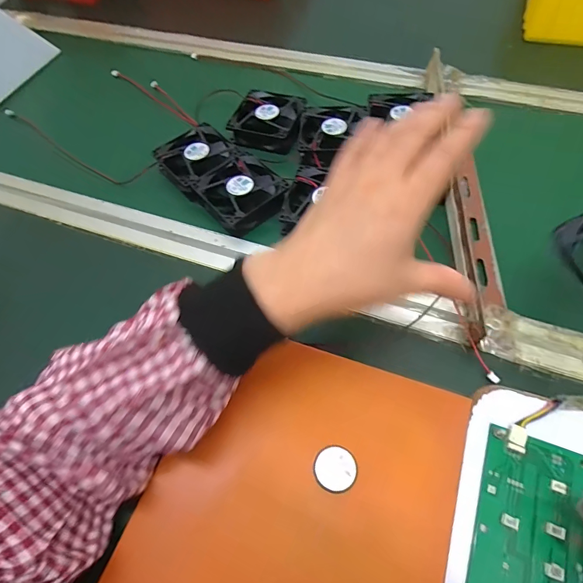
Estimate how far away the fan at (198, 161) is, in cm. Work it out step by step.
Edge pixels: (217, 130), (170, 182)
True size: about 8.2 cm
Size in the image = sqrt((217 - 170)^2 + (182 - 130)^2) = 70 px
Focal length: about 390 px
Depth = focal length * true size / size in the image = 390 * 8.2 / 70 = 45.7 cm
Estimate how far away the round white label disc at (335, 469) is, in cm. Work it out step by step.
Edge pixels: (335, 445), (336, 493)
True size: about 3.3 cm
Size in the image = sqrt((336 - 335)^2 + (493 - 445)^2) = 48 px
Depth = focal length * true size / size in the image = 390 * 3.3 / 48 = 26.8 cm
